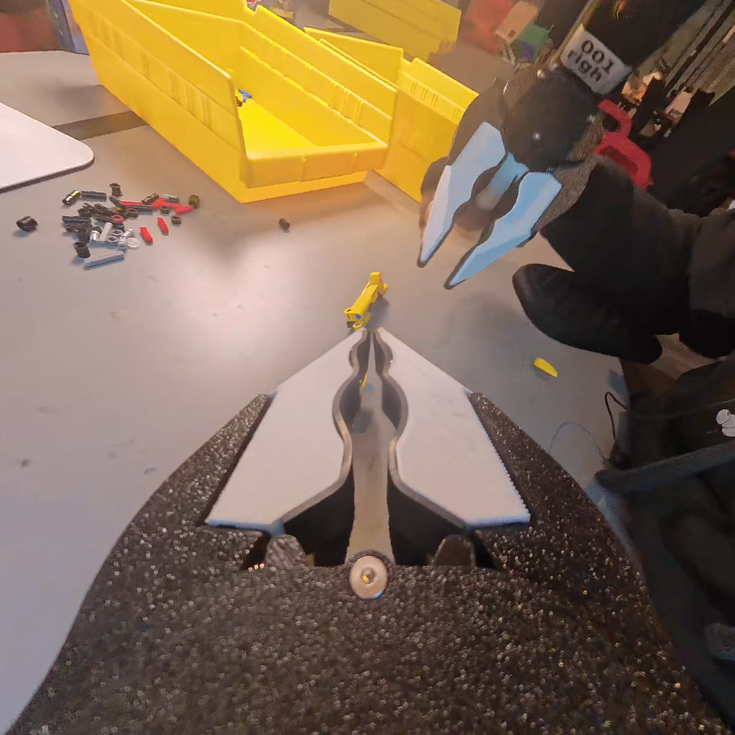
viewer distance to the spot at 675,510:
0.206 m
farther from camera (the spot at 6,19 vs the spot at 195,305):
The spot at 6,19
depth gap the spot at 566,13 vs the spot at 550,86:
2.436 m
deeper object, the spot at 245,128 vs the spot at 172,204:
The spot at 245,128
